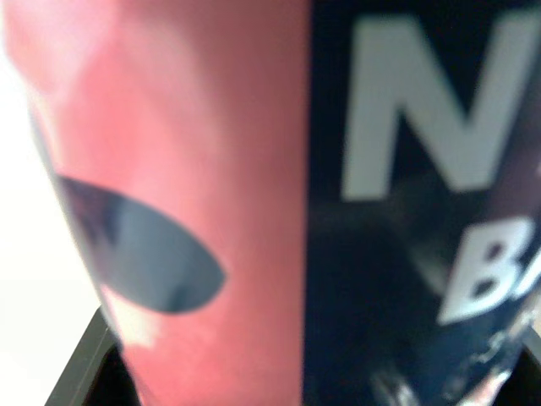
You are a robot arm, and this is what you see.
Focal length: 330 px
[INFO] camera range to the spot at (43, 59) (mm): 41
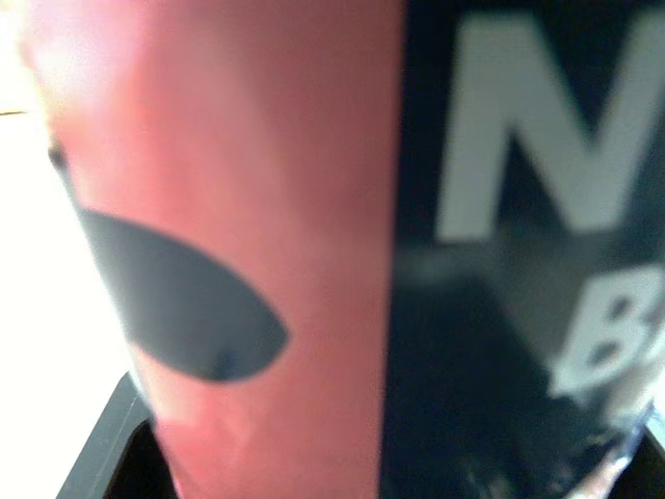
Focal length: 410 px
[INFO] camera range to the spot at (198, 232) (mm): 44
